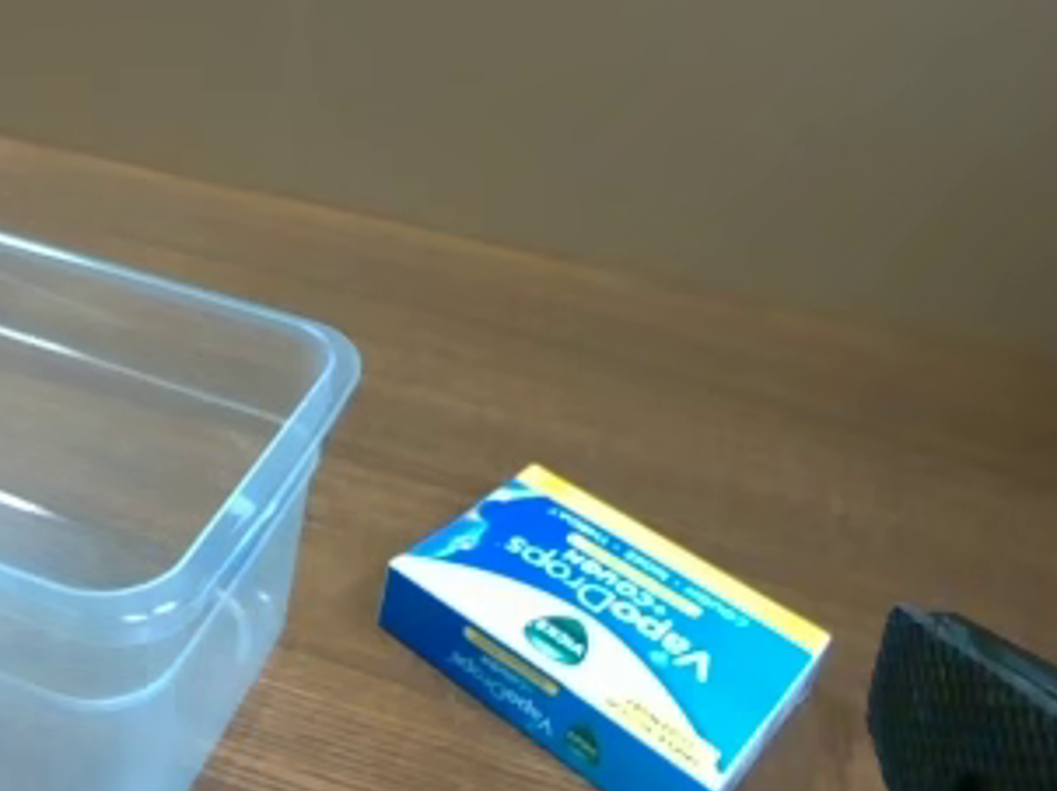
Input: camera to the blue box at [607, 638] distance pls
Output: Close to 13.0 in.
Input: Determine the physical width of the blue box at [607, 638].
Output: Somewhere near 4.3 in.
